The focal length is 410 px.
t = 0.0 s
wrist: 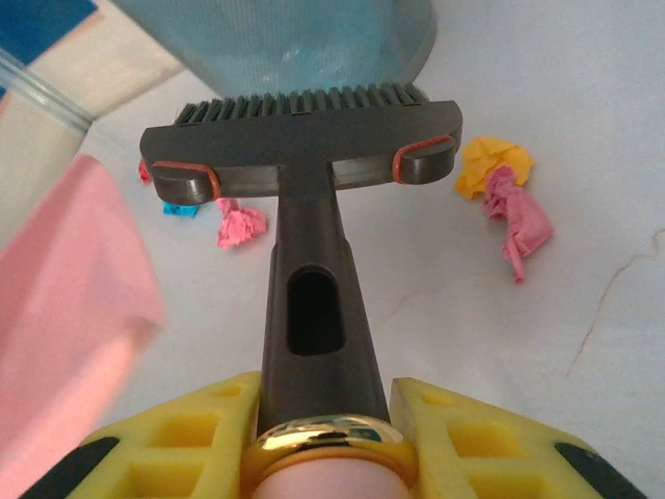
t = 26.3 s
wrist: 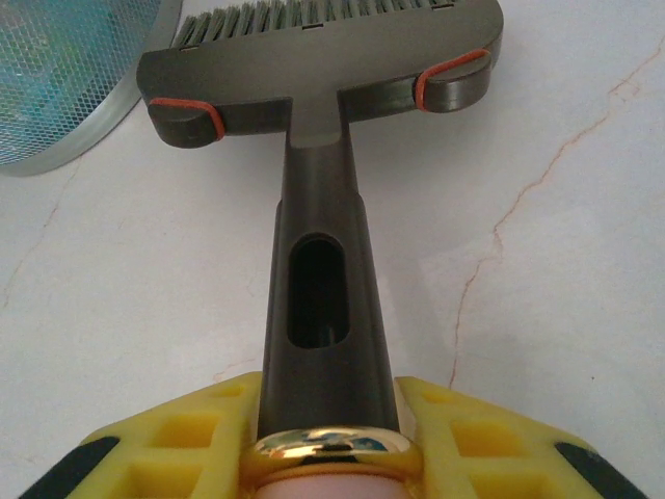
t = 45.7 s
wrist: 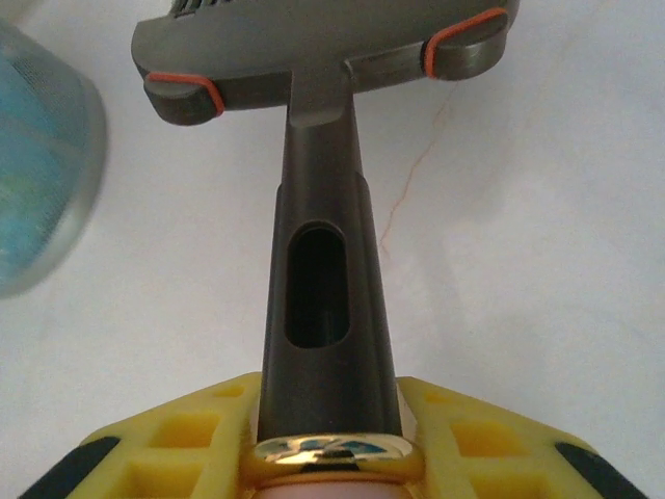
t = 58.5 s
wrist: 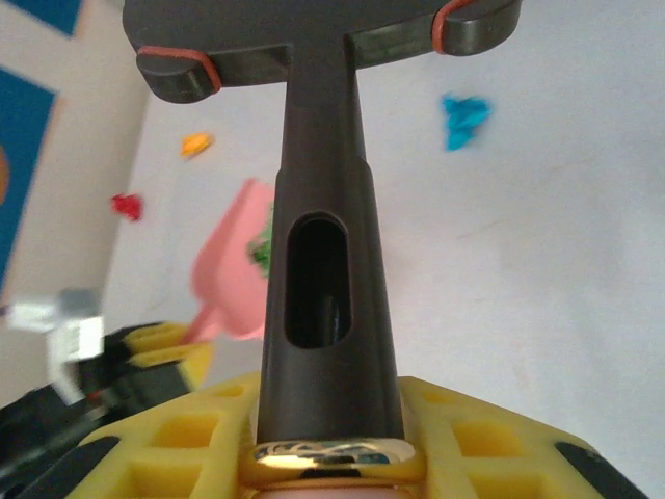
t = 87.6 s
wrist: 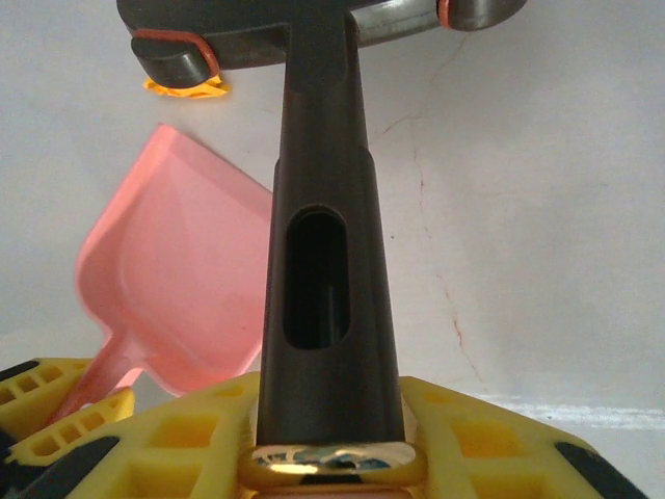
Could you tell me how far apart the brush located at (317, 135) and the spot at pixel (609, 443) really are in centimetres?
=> Around 18.6 cm
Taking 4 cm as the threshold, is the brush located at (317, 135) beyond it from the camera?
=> Yes
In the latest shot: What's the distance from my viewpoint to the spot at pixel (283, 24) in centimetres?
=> Around 11.4 cm
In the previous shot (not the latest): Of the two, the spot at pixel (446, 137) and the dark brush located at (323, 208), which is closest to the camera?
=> The dark brush located at (323, 208)
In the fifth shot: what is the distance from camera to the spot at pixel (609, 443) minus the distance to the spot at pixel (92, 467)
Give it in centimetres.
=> Around 11.8 cm
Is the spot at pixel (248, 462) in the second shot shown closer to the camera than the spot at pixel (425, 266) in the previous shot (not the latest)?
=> Yes
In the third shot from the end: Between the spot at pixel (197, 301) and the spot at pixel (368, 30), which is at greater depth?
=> The spot at pixel (197, 301)
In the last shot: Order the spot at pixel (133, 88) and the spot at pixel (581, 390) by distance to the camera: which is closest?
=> The spot at pixel (581, 390)
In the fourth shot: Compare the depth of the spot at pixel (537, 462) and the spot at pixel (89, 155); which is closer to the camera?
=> The spot at pixel (537, 462)
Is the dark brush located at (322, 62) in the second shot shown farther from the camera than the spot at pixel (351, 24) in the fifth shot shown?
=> Yes
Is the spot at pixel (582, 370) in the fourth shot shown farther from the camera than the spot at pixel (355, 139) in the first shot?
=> Yes
